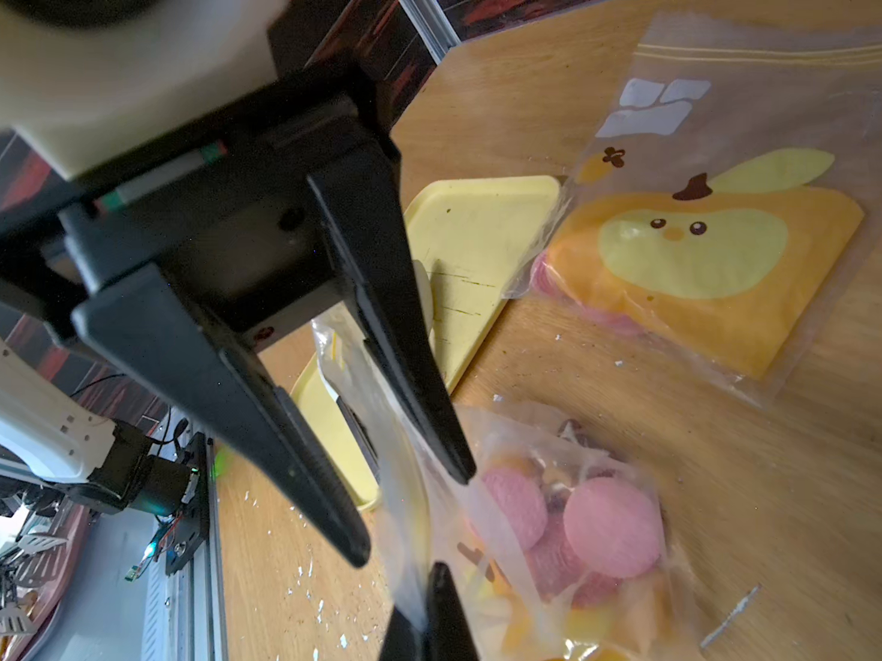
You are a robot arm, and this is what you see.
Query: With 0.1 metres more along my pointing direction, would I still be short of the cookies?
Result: no
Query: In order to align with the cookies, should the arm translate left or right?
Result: Right.
